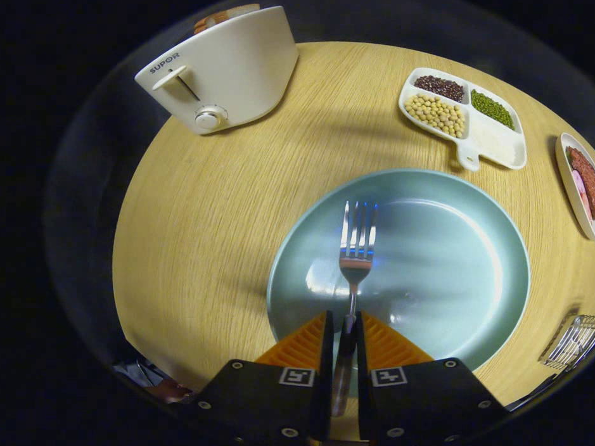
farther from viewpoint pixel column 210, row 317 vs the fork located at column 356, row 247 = Pixel column 210, row 317
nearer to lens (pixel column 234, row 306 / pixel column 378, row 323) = Pixel column 378, row 323
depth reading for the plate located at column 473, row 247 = 0.123 m
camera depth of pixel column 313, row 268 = 0.154 m
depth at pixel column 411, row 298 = 0.134 m
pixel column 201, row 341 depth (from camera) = 0.181 m
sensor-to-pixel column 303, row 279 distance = 0.152 m
